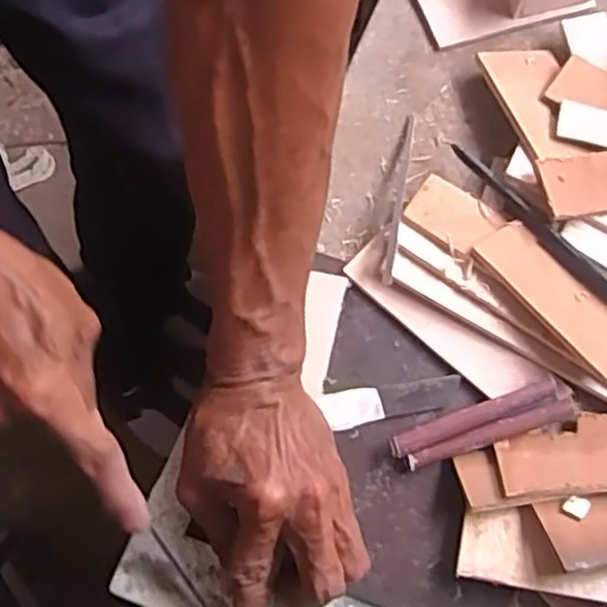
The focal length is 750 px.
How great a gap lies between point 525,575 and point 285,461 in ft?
0.470

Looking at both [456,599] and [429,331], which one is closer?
[456,599]

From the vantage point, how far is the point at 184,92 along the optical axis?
1.034 feet

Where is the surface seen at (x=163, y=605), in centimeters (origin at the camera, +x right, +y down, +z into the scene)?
(-7.4, 16.2, 40.6)

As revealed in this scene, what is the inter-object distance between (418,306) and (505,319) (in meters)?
0.053

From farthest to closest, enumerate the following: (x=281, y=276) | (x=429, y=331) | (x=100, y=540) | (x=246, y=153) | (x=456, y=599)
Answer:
1. (x=100, y=540)
2. (x=429, y=331)
3. (x=456, y=599)
4. (x=281, y=276)
5. (x=246, y=153)

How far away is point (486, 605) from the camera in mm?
406

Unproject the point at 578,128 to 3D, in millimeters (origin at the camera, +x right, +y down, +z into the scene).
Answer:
(180, -114, 478)

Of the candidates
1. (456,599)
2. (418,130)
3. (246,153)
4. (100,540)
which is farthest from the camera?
(100,540)

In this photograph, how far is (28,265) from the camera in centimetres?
36.2

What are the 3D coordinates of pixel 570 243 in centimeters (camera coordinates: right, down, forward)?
(16.5, -3.7, 45.2)

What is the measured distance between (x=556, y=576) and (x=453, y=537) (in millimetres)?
58

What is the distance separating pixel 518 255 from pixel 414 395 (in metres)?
0.107

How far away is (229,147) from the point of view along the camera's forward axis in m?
0.313

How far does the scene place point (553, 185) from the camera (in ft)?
1.484

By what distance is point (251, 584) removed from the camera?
0.381m

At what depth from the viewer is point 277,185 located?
1.064 ft

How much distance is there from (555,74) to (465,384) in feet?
0.762

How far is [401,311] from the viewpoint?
1.494ft

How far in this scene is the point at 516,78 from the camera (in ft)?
1.669

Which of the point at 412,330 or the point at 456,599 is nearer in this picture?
the point at 456,599

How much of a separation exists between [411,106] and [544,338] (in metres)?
0.188

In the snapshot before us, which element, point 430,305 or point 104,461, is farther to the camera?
point 430,305
